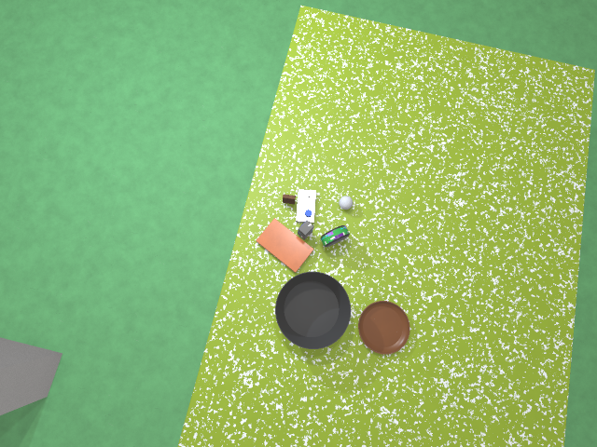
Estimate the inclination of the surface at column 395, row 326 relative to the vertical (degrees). 90
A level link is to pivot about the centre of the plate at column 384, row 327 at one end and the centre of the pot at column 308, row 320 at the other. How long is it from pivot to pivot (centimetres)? 21.7
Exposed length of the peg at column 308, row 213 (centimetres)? 1.4
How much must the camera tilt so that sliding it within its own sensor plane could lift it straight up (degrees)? 78
